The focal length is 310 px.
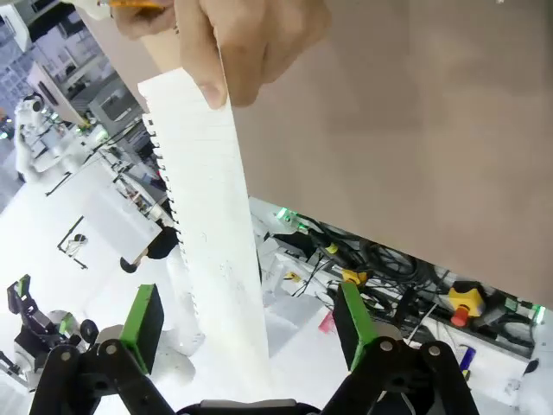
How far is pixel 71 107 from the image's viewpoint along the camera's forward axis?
5.536 ft

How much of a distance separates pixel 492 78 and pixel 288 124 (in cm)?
27.1

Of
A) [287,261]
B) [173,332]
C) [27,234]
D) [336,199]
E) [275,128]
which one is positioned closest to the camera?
[275,128]

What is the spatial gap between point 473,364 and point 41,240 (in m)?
3.081

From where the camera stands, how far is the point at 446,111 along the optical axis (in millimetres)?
238

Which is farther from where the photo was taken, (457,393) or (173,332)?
(173,332)

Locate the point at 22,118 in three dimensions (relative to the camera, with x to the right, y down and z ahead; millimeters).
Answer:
(-1722, -654, 1540)

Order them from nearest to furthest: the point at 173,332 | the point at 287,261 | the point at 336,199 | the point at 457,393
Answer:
the point at 457,393 < the point at 336,199 < the point at 173,332 < the point at 287,261

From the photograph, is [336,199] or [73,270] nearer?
[336,199]

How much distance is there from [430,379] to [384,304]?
3.084 feet

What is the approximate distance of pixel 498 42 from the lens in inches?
6.19

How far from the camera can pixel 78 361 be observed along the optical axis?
8.3 centimetres

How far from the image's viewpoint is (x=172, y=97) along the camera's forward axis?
0.173 m

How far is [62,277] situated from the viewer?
2.258 meters

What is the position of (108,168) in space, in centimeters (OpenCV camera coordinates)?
(-152.6, -42.3, 254.6)

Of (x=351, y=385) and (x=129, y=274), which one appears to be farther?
(x=129, y=274)

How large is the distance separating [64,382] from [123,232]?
7.957 ft

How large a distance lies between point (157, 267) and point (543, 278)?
9.153ft

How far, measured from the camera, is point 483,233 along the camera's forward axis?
0.315 meters

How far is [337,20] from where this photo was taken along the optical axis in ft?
0.769

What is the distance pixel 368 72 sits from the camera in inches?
10.30

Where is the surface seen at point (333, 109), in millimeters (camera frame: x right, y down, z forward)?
(62, -118, 334)

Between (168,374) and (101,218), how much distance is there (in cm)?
176.5
